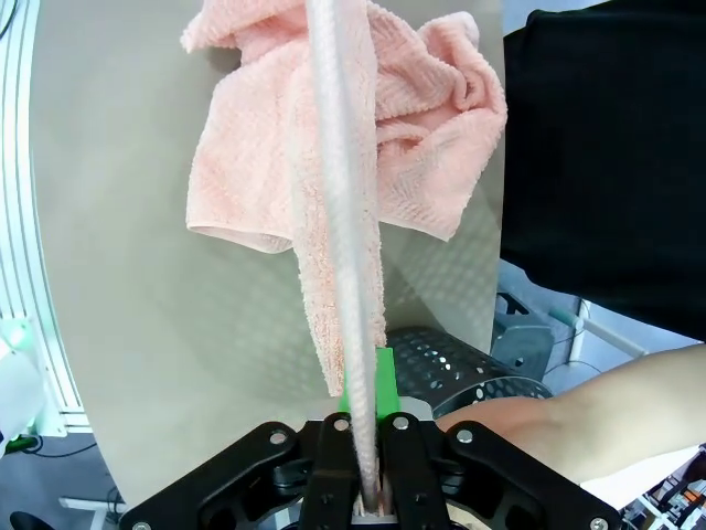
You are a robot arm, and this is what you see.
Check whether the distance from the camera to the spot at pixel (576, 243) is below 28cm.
Nope.
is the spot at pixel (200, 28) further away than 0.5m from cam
Nope.
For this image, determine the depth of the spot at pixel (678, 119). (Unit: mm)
270mm.
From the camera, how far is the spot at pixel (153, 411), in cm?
47cm.
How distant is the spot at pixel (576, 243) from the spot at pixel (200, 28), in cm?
48cm.
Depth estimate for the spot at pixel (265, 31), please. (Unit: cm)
33cm.
